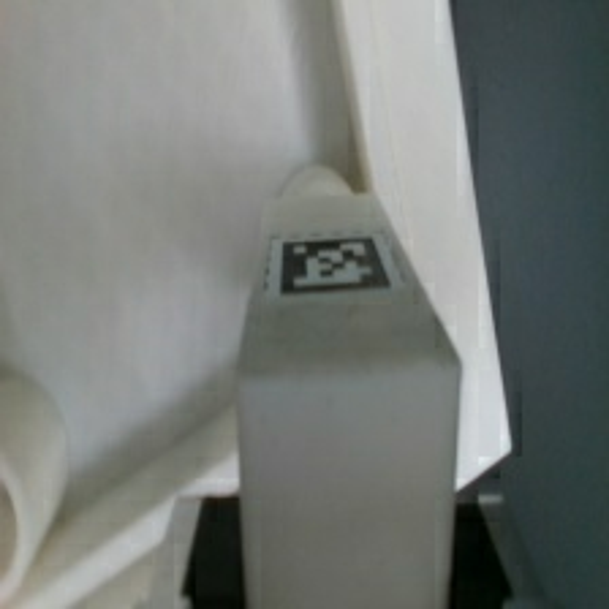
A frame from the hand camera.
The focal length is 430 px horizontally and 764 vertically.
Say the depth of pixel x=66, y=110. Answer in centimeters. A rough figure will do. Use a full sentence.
From where the picture was taken, pixel x=66, y=110 is about 13 centimeters away.
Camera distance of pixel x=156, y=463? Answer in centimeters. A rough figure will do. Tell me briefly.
The depth of pixel x=156, y=463 is 14 centimeters.
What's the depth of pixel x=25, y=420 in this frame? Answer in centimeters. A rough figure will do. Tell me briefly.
Pixel x=25, y=420 lies at roughly 13 centimeters from the camera.
